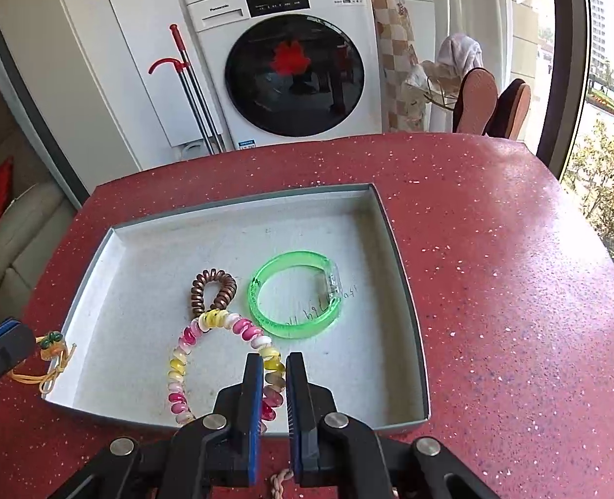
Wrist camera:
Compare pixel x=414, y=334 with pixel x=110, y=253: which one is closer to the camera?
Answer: Between pixel x=110, y=253 and pixel x=414, y=334, the nearer to the camera turns out to be pixel x=414, y=334.
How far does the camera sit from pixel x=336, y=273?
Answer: Looking through the camera, pixel x=336, y=273 is about 24.5cm away.
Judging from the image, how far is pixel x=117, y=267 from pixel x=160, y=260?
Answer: Pixel x=117, y=267 and pixel x=160, y=260 are 6.3cm apart.
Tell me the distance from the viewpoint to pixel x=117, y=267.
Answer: Measured from the camera, pixel x=117, y=267 is 29.6cm away.
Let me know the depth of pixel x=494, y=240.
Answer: From the look of it, pixel x=494, y=240 is 26.1cm from the camera.
